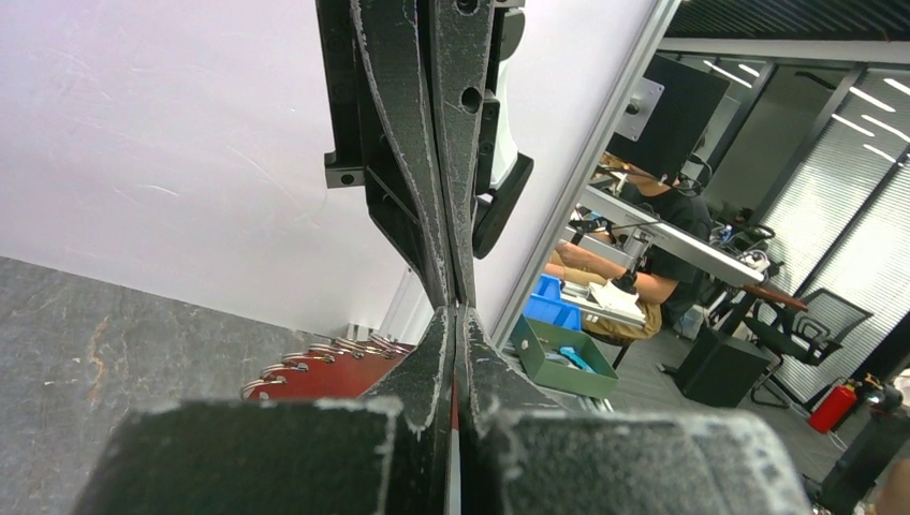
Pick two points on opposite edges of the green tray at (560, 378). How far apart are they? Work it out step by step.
Actual size ~ 23.3 cm
Edge pixels: (514, 346), (615, 373)
Size in the image = sqrt((615 - 514)**2 + (373 - 346)**2) = 105 px
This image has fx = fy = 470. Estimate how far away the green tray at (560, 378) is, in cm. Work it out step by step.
Distance = focal length * actual size / size in the image = 470 * 23.3 / 105 = 104.3 cm
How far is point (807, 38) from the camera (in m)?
4.277
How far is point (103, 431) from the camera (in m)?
0.542
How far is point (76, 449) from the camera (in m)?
0.515
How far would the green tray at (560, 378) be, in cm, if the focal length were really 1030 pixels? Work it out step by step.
Distance = focal length * actual size / size in the image = 1030 * 23.3 / 105 = 228.6 cm
